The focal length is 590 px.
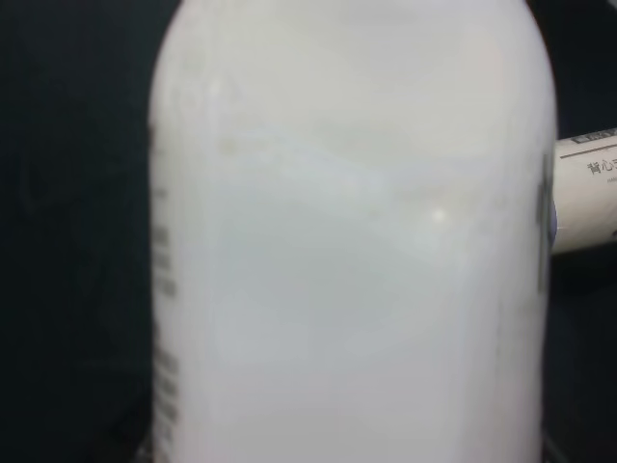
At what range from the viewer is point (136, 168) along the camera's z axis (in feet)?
1.295

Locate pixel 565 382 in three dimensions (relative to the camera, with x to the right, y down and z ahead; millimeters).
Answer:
(149, 88, 347)

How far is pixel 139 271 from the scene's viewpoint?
366 millimetres

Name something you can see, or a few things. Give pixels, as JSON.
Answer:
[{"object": "bottle", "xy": [347, 241]}]

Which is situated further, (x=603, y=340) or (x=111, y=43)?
(x=111, y=43)

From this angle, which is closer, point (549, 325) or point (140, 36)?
point (549, 325)

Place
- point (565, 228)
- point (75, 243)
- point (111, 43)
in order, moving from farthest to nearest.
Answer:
point (111, 43) → point (75, 243) → point (565, 228)

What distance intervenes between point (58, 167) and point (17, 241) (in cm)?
5.6

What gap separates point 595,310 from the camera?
367mm

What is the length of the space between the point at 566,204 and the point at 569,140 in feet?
0.166

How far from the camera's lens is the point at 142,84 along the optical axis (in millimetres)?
423

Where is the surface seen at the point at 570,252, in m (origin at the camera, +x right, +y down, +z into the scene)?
(0.166, 0.013, 0.379)

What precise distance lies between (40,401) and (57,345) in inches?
1.25

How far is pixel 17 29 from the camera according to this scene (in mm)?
435

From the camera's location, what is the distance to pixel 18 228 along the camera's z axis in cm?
37.3

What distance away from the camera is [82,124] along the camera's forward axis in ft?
1.333

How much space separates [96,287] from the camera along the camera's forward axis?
36.1 centimetres
